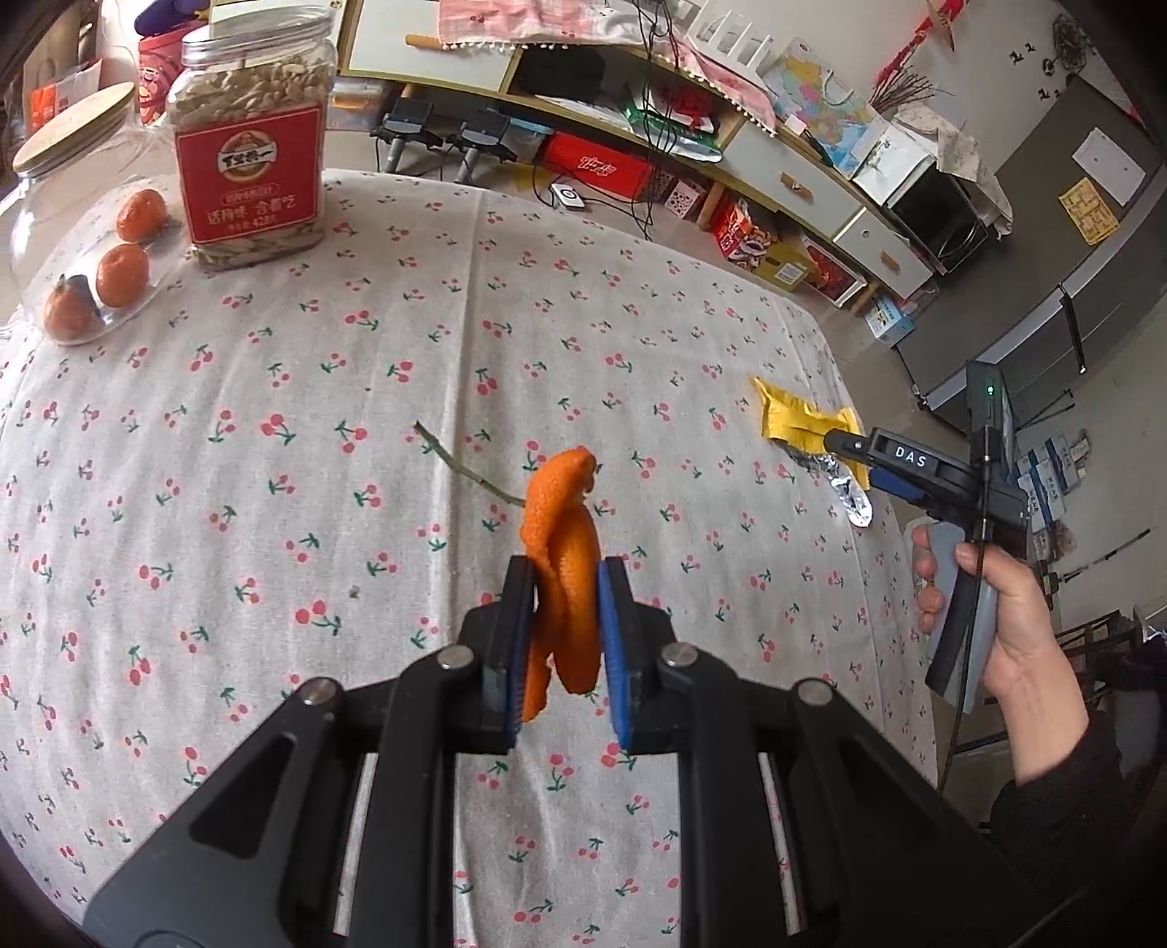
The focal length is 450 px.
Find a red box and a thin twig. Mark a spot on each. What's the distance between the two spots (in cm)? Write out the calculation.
Red box: at (589, 162), depth ≈ 96.7 cm
Thin twig: at (459, 469), depth ≈ 20.0 cm
Offset across the image ≈ 76.7 cm
Depth offset = 96.7 - 20.0 = 76.7 cm
Distance = √(offset across the image² + depth offset²) = √(76.7² + 76.7²) = 108.5 cm
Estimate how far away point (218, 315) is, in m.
0.182
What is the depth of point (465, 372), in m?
0.223
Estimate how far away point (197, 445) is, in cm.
15.4
